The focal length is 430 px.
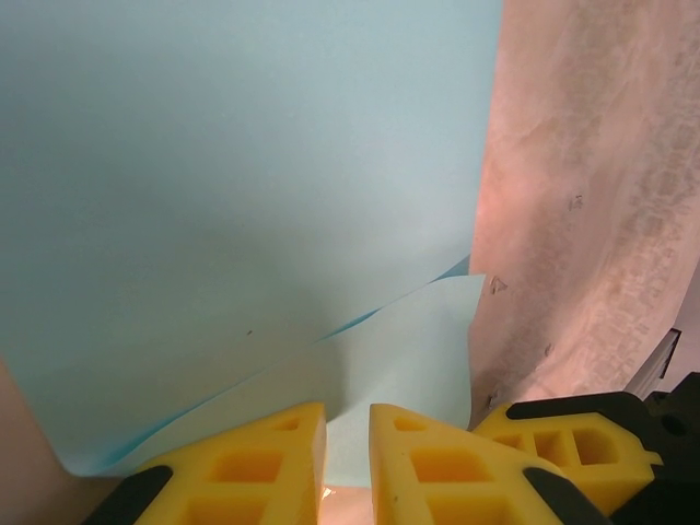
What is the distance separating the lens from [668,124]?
0.213m

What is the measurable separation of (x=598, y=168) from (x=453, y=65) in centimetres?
10.9

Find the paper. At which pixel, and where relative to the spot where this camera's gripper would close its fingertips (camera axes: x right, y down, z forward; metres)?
(241,164), offset (-0.016, -0.049, -0.031)

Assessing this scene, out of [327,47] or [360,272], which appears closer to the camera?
[327,47]

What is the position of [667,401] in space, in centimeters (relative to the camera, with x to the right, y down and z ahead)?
(9.4, 3.9, 12.3)

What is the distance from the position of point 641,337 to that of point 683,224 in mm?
104

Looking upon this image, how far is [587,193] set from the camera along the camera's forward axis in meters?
0.164

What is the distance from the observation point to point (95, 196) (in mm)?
50

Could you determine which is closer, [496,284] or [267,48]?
[267,48]

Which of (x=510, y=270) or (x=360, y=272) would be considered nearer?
(x=360, y=272)

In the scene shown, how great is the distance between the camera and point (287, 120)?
0.065 m

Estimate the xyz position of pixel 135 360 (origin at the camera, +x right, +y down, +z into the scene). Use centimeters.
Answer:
(-3.0, 1.3, 6.1)

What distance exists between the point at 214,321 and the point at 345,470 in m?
0.062

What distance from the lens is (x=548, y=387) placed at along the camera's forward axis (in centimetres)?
21.5

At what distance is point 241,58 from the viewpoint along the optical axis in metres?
0.057

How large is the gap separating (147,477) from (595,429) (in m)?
0.114

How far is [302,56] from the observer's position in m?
0.063

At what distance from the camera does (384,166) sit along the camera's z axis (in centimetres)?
8.3
